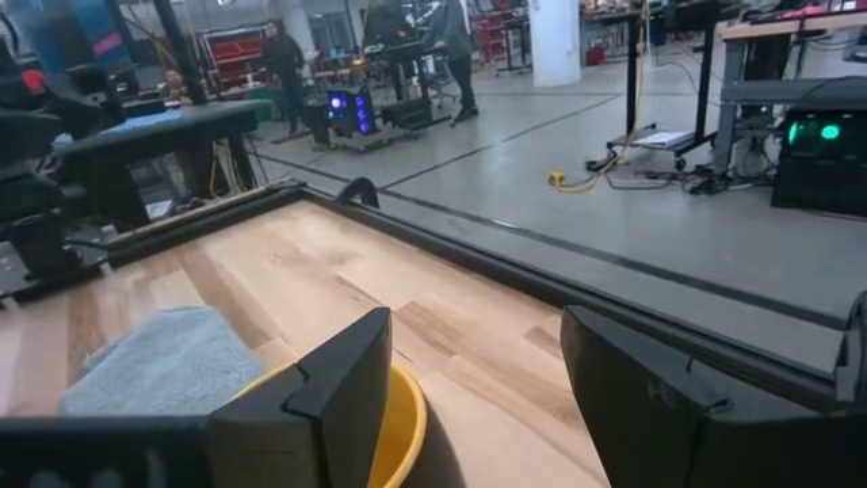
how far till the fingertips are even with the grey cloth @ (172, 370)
The fingertips would draw level with the grey cloth @ (172, 370) after a forward move of 19.3 cm.
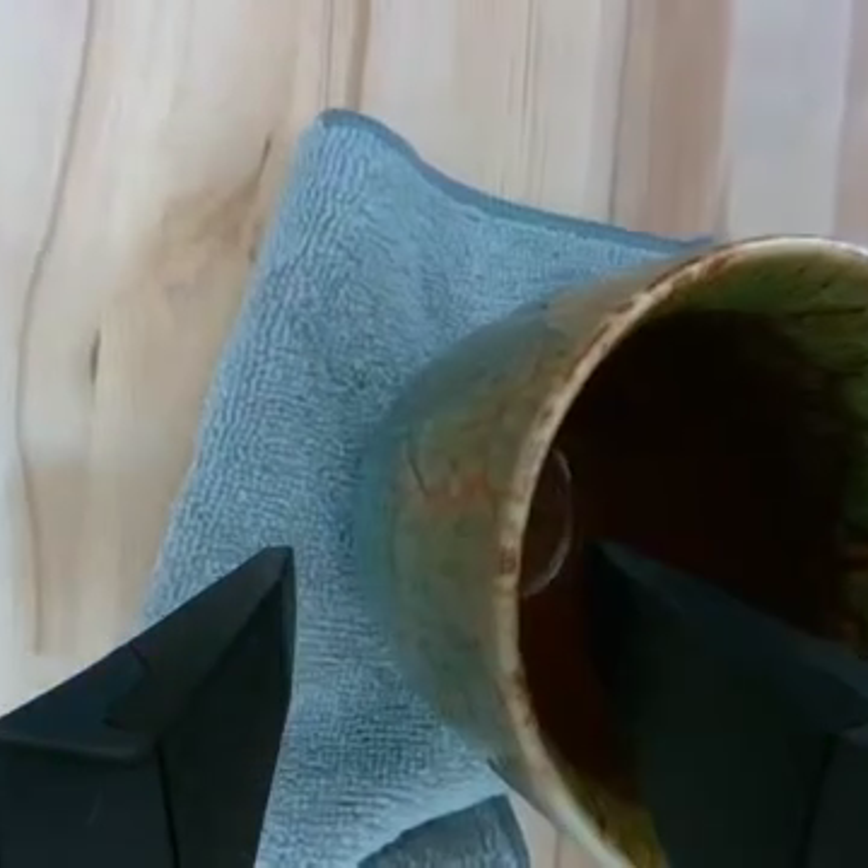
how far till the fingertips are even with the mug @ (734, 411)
The fingertips would draw level with the mug @ (734, 411) after a forward move of 6.2 cm.
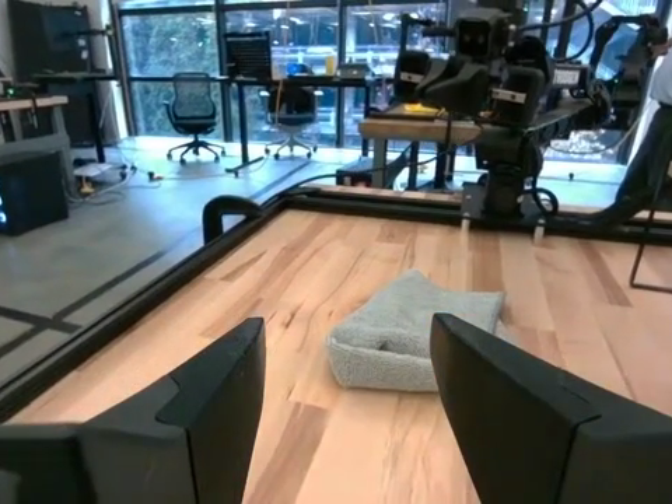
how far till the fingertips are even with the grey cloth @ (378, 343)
The fingertips would draw level with the grey cloth @ (378, 343) after a forward move of 22.6 cm.
